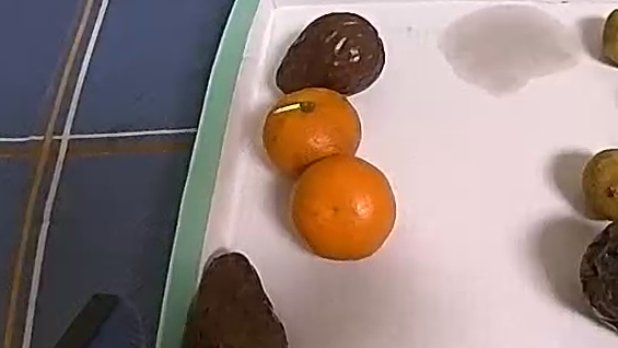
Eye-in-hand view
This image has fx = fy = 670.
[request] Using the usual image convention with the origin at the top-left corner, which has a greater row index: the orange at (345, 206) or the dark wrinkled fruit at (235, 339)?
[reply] The dark wrinkled fruit
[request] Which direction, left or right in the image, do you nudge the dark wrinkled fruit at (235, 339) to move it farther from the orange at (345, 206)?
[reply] Left
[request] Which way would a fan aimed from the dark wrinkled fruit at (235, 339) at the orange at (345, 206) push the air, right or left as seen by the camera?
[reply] Right
